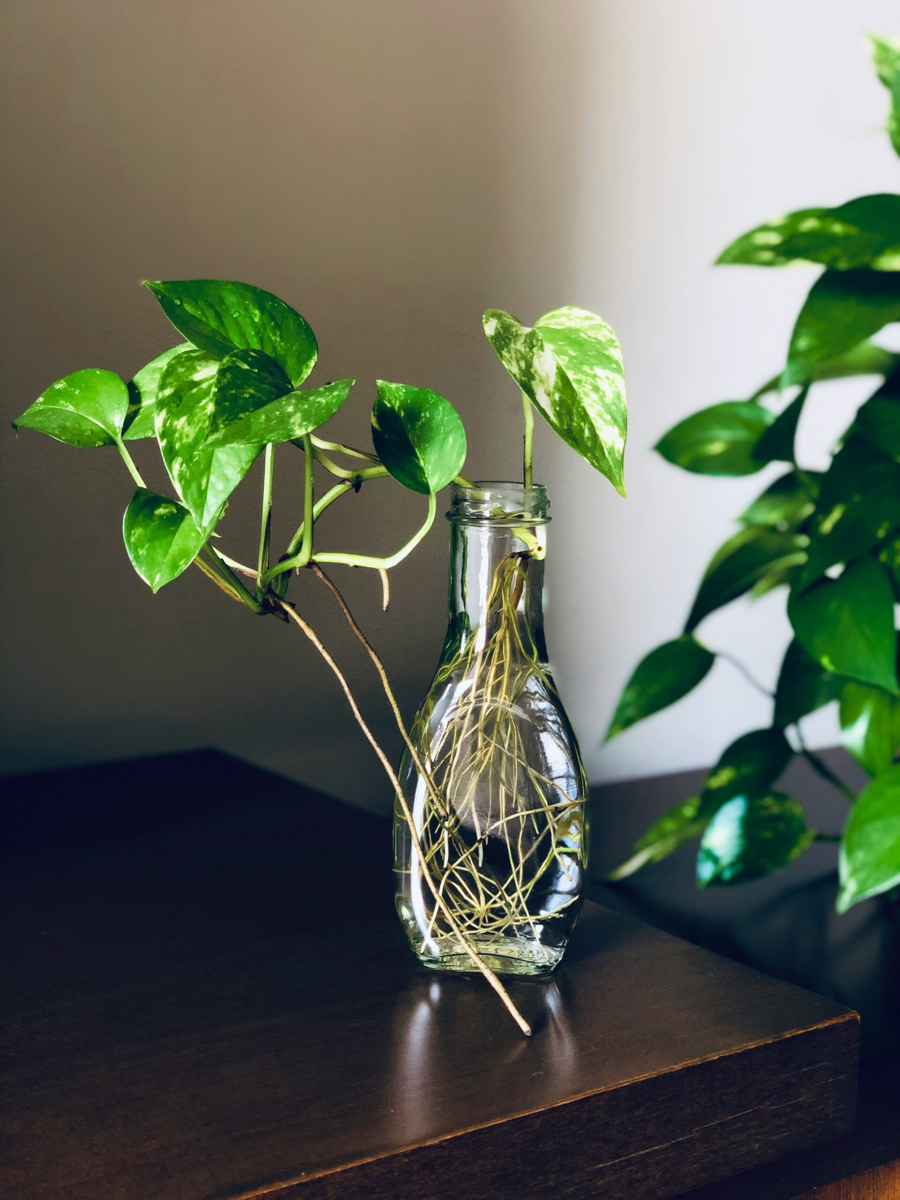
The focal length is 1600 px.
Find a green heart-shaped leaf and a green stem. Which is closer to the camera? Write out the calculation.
Green heart-shaped leaf: pixel (570, 380), depth ≈ 54.8 cm
Green stem: pixel (266, 520), depth ≈ 60.9 cm
Compare the depths: 54.8 < 60.9
Closer: green heart-shaped leaf
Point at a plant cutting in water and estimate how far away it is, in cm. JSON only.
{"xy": [423, 453], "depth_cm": 58.7}
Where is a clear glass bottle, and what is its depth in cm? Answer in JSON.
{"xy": [491, 760], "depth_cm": 63.4}
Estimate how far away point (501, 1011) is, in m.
0.624
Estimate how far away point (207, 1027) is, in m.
0.603
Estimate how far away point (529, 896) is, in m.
0.640
